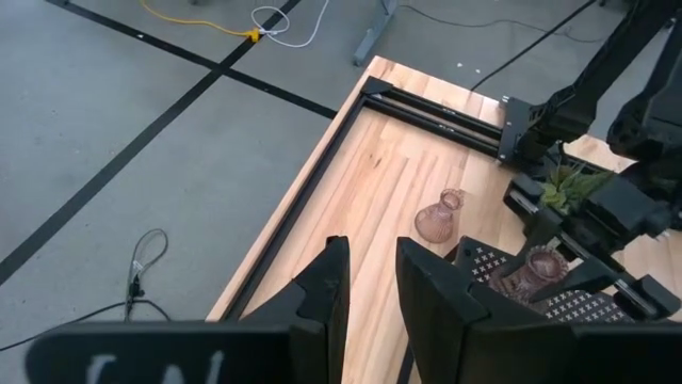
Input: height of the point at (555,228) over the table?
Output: 0.239 metres
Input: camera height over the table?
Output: 0.528 metres
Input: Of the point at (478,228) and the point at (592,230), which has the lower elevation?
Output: the point at (478,228)
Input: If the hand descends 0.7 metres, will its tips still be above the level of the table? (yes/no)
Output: no
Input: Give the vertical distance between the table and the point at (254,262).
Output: 0.016 metres
